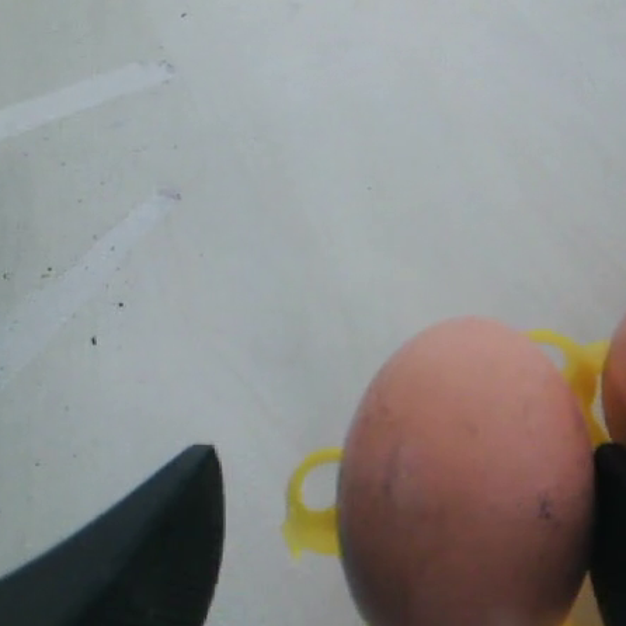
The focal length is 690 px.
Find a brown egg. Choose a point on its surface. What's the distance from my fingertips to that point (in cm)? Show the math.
Where the fingertips would meet: pixel (411, 492), depth ≈ 12.0 cm
Brown egg: pixel (465, 498), depth ≈ 9.3 cm
Forward = object depth − fingertip depth = 9.3 − 12.0 = -2.7 cm
Right of the fingertips ≈ 0.7 cm
Down from the fingertips ≈ -0.6 cm
Straight-line distance = √(forward² + right² + down²) = √((-2.7)² + 0.7² + (-0.6)²) = 2.9 cm
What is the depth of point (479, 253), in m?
0.21
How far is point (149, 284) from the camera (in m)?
0.22
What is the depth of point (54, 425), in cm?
19.1
